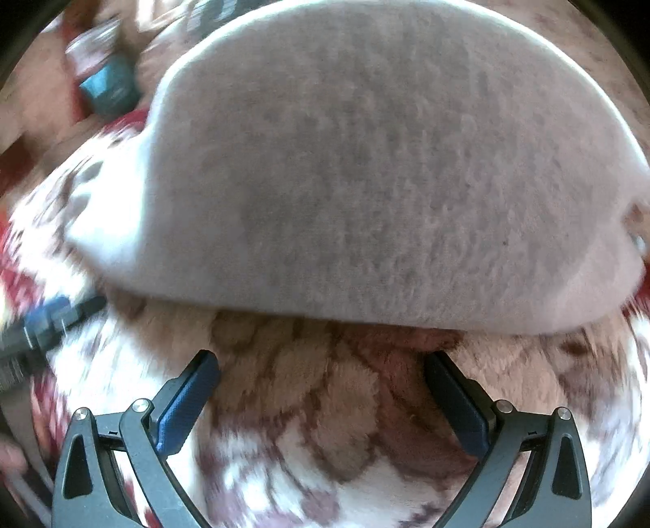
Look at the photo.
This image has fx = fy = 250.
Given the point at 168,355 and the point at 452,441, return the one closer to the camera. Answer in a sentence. The point at 452,441 is in front.
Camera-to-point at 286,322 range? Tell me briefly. 5.1 inches.
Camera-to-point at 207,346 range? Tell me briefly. 4.8 inches or so.
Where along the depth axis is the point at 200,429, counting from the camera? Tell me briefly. Around 3.8 inches.
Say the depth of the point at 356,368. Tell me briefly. Maybe 4.5 inches.
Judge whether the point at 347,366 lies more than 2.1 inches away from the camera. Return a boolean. True
